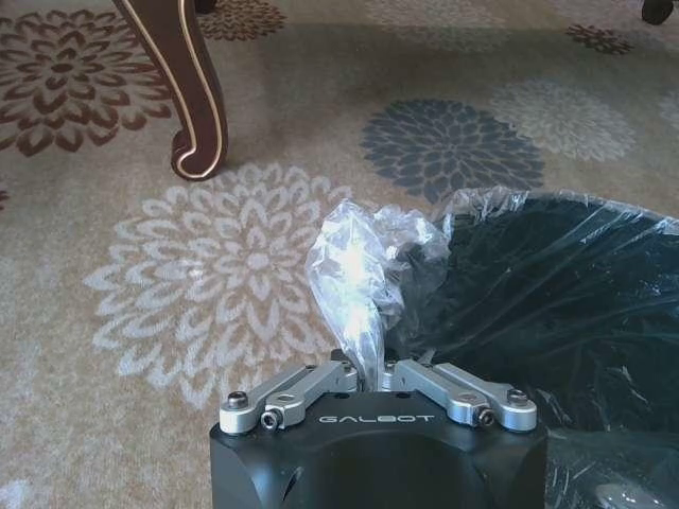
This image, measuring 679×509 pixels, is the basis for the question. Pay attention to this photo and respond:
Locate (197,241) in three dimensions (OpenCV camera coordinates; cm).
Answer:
(-21.6, -2.9, 62.7)

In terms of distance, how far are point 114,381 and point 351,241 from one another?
0.417 m

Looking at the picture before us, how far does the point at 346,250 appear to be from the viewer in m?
0.200

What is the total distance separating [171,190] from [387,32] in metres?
0.826

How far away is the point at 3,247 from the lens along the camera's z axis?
582 millimetres

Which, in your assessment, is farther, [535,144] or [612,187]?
[535,144]

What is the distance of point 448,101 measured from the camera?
966 millimetres

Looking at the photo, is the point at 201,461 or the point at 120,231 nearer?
the point at 201,461

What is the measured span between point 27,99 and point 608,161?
1.178 m

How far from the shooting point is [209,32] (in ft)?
3.463

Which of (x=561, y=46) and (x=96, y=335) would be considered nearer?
(x=96, y=335)

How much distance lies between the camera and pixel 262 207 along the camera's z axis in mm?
687

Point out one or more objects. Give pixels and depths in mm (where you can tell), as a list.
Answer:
- curved table leg [193, 101]: 605 mm
- clear liner [355, 266]

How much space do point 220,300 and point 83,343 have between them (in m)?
0.169

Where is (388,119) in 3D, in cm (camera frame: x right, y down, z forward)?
(10.1, -30.1, 89.1)

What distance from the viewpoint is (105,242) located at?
0.607 m

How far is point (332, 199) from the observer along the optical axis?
0.715 metres

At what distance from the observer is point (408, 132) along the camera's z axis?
87.0cm
